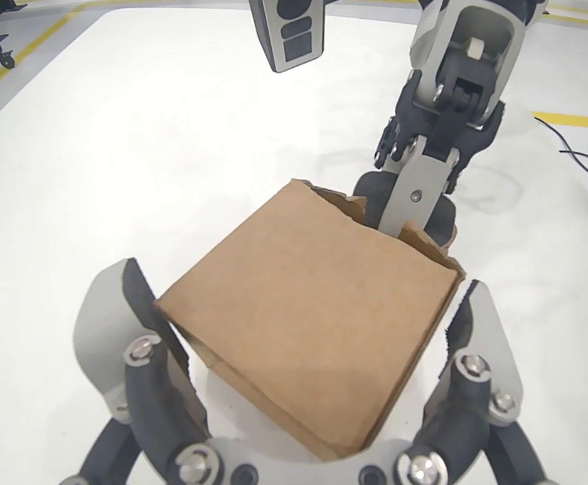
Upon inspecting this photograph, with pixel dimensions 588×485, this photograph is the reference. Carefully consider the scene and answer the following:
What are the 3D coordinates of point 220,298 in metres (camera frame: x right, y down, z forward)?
(-0.025, 0.019, 0.104)

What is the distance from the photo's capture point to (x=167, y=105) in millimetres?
327

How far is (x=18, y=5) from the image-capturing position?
2569 millimetres

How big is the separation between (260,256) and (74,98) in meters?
0.353

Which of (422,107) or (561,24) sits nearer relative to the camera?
(422,107)

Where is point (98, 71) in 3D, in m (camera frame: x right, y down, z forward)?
(-0.234, -0.206, 0.375)

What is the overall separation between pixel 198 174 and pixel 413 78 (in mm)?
184

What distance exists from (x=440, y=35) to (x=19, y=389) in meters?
0.277

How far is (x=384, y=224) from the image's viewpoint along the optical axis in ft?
0.492

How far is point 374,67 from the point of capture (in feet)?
1.286

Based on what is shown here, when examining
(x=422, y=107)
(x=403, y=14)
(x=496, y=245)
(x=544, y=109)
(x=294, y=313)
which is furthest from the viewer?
(x=403, y=14)

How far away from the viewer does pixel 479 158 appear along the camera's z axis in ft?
0.937

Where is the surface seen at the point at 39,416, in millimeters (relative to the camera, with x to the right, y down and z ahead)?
(-134, 90, 148)

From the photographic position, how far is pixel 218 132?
299 millimetres

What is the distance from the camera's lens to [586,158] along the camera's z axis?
1241 mm

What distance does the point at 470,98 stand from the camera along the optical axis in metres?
0.123

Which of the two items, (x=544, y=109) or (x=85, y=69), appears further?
(x=544, y=109)

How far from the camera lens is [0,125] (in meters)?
0.307

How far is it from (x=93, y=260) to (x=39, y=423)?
4.04 inches

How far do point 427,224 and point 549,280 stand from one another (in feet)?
0.428

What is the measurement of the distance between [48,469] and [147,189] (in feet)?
0.632

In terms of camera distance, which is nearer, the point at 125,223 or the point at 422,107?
the point at 422,107

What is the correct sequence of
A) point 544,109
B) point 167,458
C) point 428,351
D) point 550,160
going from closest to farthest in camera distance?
point 167,458
point 428,351
point 550,160
point 544,109
